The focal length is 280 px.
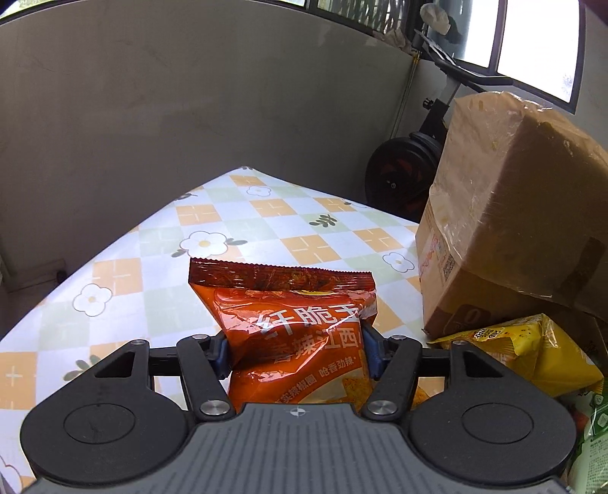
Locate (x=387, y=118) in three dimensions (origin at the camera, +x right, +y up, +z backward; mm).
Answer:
(463, 724, -1360)

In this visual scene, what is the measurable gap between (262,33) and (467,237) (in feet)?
3.347

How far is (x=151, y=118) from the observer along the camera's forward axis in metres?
0.764

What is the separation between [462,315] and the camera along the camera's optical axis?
0.705 feet

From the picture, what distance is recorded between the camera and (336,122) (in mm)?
1211

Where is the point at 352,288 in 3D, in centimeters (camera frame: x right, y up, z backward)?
(2.6, -1.9, -14.4)

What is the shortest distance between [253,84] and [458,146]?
892 millimetres

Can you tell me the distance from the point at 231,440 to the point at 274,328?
6.3 cm

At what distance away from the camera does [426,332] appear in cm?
23.9

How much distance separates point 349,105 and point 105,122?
3.383 feet

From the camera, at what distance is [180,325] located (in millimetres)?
213

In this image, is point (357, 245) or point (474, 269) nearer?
point (474, 269)

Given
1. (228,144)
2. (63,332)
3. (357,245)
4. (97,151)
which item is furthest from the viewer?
(228,144)

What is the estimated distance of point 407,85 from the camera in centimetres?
129.5

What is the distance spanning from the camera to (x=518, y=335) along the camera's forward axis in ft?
0.424

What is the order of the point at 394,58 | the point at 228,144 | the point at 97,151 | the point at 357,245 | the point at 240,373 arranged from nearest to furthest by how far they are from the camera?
the point at 240,373 → the point at 357,245 → the point at 97,151 → the point at 228,144 → the point at 394,58

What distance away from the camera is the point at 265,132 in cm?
104.8

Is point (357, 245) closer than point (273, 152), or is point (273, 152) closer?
point (357, 245)

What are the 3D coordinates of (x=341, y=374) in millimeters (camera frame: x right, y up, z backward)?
(15, -47, -102)

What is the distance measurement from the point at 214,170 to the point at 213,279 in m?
0.987

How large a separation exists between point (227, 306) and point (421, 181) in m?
1.187

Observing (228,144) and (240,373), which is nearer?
(240,373)

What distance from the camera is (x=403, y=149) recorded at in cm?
116.5
